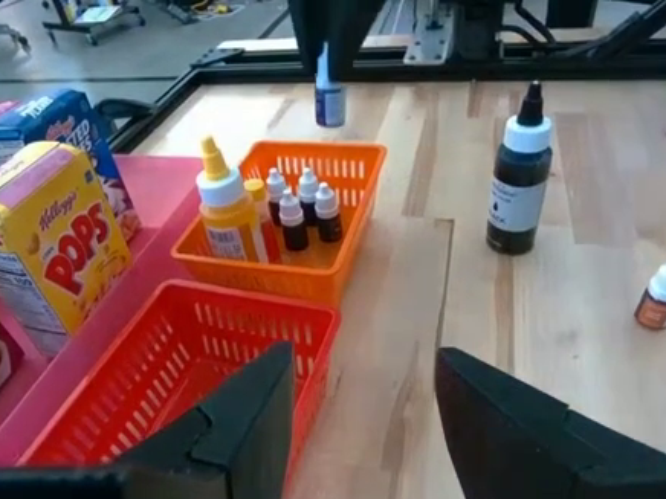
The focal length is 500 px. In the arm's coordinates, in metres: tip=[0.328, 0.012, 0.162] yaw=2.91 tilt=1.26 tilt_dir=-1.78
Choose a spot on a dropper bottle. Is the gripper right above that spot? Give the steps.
Dropper bottle: at (662, 293)
Going straight down, the gripper lands: below the image
Error right in the image ≈ 0.180 m
Error up in the image ≈ 0.144 m
Image right, in the arm's axes = (cos(yaw), sin(yaw)) = (cos(2.91), sin(2.91)) = (-0.973, 0.230)
Image up, in the arm's axes = (-sin(yaw), cos(yaw)) = (-0.230, -0.973)
Move = error right × image right + error up × image up = 0.180 × (-0.973, 0.230) + 0.144 × (-0.230, -0.973) = (-0.208, -0.099) m
New position = tip + move = (0.328, 0.012) + (-0.208, -0.099) = (0.120, -0.087) m
Distance to move = √((-0.208)² + (-0.099)²) = 0.230 m
Lined up (within 0.02 m)? 0.230 ≥ 0.02, so no
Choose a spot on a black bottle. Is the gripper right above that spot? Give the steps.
Black bottle: at (518, 176)
Going straight down, the gripper lands: below the image
Error right in the image ≈ 0.114 m
Error up in the image ≈ 0.220 m
Image right, in the arm's axes = (cos(yaw), sin(yaw)) = (cos(2.91), sin(2.91)) = (-0.973, 0.230)
Image up, in the arm's axes = (-sin(yaw), cos(yaw)) = (-0.230, -0.973)
Move = error right × image right + error up × image up = 0.114 × (-0.973, 0.230) + 0.220 × (-0.230, -0.973) = (-0.162, -0.188) m
New position = tip + move = (0.328, 0.012) + (-0.162, -0.188) = (0.166, -0.176) m
Distance to move = √((-0.162)² + (-0.188)²) = 0.248 m
Lined up (within 0.02 m)? 0.248 ≥ 0.02, so no
